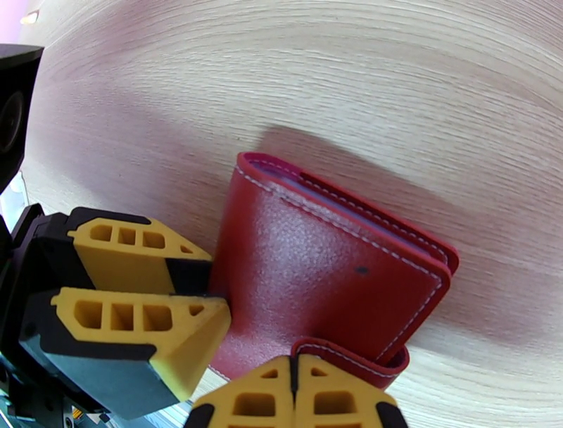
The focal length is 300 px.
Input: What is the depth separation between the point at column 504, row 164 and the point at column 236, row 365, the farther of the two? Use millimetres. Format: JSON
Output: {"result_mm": 47}
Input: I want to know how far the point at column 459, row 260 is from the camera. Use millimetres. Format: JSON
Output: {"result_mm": 77}
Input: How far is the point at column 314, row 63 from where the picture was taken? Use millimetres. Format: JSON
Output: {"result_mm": 82}
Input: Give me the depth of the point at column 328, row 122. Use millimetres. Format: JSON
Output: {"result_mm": 86}
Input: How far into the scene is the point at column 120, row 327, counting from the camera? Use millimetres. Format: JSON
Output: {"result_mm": 76}
